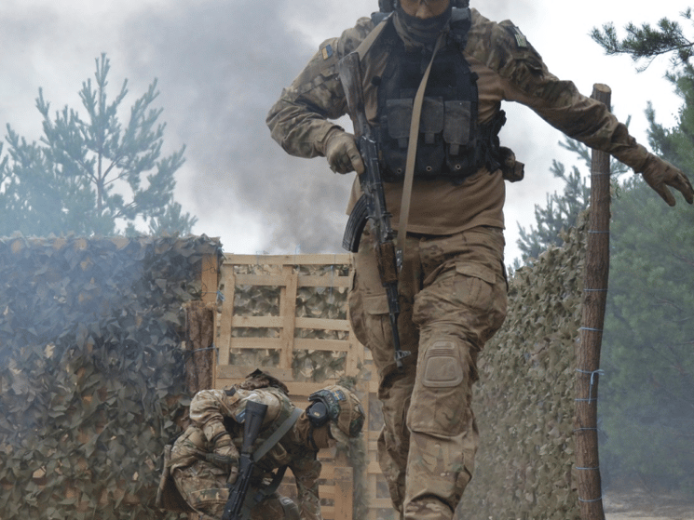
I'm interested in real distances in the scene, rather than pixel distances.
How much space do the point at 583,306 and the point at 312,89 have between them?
3.70 metres

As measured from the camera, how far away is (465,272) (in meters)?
3.52

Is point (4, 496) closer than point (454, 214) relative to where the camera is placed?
No

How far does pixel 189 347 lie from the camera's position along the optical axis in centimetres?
794

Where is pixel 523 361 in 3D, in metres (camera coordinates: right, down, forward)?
(1.50, 0.87, 8.82)

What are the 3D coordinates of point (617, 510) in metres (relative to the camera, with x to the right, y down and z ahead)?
(4.68, 4.34, 17.90)

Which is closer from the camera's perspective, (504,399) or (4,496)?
(4,496)

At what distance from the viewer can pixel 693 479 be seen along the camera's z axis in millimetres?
18465

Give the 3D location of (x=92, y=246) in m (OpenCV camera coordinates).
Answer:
(-2.02, -0.11, 8.25)

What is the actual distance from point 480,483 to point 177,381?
3.65 meters

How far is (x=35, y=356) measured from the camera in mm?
8116

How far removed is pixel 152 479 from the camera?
786cm

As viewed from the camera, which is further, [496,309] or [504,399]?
[504,399]

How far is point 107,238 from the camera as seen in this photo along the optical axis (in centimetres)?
828

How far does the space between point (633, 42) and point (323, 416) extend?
320cm

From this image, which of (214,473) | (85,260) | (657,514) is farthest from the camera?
(657,514)

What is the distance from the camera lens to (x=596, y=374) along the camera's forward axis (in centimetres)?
693

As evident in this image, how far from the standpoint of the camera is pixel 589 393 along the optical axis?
689cm

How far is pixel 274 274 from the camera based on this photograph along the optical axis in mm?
9829

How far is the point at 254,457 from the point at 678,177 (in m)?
3.82

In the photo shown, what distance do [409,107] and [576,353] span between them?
412cm

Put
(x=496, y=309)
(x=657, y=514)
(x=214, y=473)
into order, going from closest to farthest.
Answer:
(x=496, y=309) < (x=214, y=473) < (x=657, y=514)

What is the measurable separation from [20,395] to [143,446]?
1.09m
